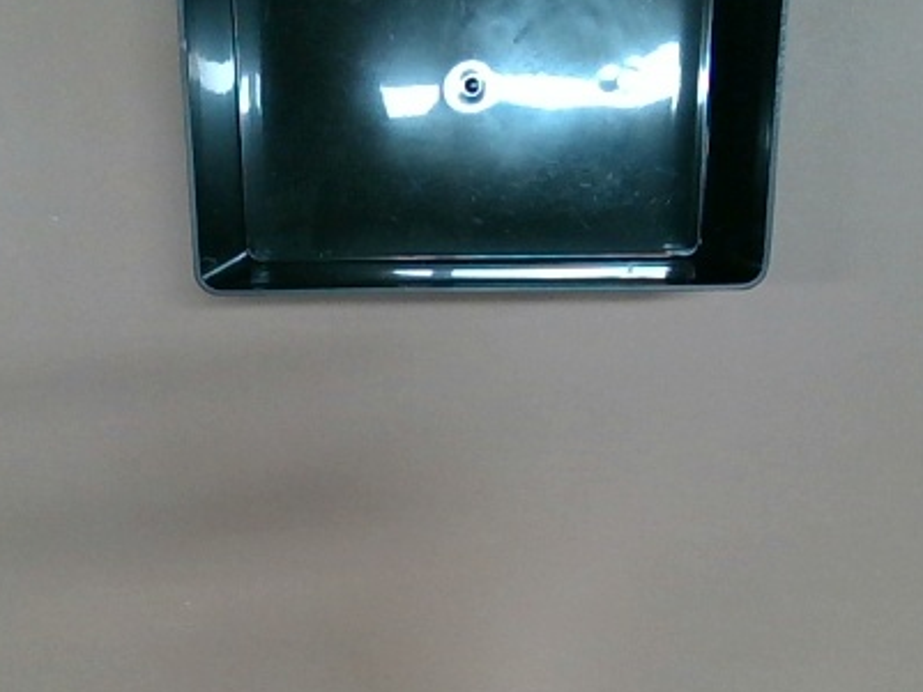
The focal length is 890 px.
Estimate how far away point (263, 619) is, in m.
0.672
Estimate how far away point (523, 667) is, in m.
0.671
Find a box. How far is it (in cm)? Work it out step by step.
Location: (744, 90)
Edge pixels: (185, 77), (776, 77)
Size in pixels = 776 - 185 = 591 px
Real size ≈ 33.8 cm
Distance = focal length × real size / size in pixels = 890 × 33.8 / 591 = 50.9 cm
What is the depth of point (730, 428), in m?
0.618
